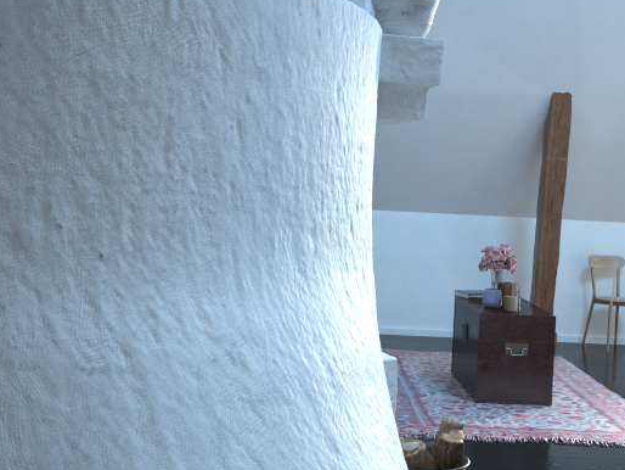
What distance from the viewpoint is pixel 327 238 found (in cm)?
235

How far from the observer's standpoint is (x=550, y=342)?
592cm

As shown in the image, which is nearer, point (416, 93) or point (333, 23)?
point (333, 23)

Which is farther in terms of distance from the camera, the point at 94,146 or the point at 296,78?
the point at 296,78

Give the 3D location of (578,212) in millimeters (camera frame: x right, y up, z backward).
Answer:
(2058, 173, -8277)

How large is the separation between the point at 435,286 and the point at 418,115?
5328 millimetres

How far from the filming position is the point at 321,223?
2324 millimetres

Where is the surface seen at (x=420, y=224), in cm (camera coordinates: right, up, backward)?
(83, 8, -832)

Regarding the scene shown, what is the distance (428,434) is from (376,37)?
2.86 metres

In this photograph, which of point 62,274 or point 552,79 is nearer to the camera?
point 62,274

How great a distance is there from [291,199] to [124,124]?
0.46 metres

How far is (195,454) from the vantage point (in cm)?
181

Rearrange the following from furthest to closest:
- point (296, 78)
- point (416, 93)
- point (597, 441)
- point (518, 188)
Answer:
point (518, 188), point (597, 441), point (416, 93), point (296, 78)

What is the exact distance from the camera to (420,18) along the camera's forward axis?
3.00 m

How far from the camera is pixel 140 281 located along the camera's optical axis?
6.19ft

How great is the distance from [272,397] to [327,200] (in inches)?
20.9

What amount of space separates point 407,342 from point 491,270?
5.11 ft

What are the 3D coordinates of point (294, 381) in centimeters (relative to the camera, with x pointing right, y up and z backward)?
(-3, -27, -206)

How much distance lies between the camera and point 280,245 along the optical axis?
7.13ft

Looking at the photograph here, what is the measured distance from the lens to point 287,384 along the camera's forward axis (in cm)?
204

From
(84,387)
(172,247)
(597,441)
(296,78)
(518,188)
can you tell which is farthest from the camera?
(518,188)

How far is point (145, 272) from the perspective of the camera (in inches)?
74.7

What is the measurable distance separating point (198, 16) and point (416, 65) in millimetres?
1137
